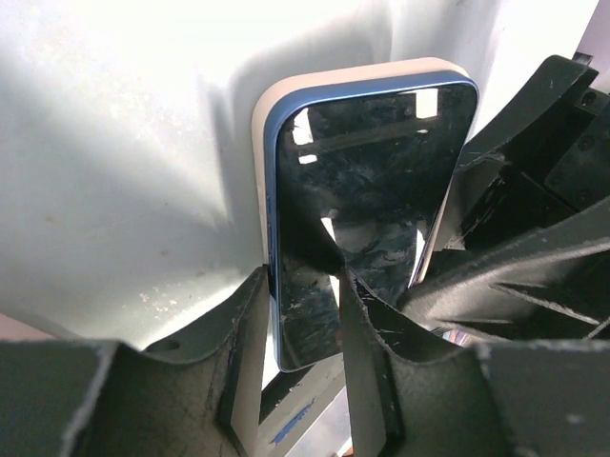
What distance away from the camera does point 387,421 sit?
0.063m

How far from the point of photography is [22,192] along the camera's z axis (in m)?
0.077

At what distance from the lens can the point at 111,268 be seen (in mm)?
103

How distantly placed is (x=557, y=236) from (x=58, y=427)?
146 mm

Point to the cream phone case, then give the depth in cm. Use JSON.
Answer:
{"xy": [265, 114], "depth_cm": 10.1}

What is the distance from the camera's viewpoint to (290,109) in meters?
0.098

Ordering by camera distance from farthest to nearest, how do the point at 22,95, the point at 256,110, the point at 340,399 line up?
the point at 340,399 → the point at 256,110 → the point at 22,95

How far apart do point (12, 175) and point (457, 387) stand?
0.287 ft

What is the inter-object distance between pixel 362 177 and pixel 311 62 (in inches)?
1.58

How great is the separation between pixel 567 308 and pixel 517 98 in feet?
0.316

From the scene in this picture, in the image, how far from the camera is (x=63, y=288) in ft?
0.312

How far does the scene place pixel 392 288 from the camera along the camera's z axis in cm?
17.7

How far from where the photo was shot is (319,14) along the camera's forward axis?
0.110 meters

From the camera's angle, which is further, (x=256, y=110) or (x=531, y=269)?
(x=531, y=269)

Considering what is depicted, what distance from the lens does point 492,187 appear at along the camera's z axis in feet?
0.580

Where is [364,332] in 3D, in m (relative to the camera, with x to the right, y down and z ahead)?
(0.013, 0.023, 0.086)

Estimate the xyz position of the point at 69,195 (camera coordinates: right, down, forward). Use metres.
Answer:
(-0.055, -0.008, 0.084)

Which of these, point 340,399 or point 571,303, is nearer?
point 571,303
